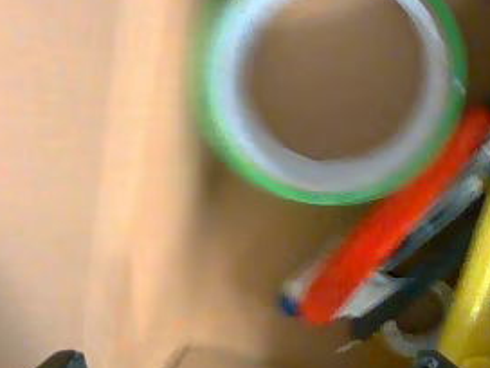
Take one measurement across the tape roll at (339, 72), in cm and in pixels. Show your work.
Actual size ≈ 9.3 cm
Edges: (198, 64), (466, 80)
Apparent size = √((466 - 198)² + (80 - 64)²) = 268 px
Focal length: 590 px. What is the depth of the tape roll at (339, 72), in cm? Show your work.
Depth = focal length · actual size / apparent size = 590 · 9.3 / 268 = 20.5 cm
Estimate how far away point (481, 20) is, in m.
0.232
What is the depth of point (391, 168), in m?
0.212
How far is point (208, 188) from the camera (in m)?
0.264
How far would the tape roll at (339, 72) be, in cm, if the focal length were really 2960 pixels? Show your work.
Depth = focal length · actual size / apparent size = 2960 · 9.3 / 268 = 102.7 cm
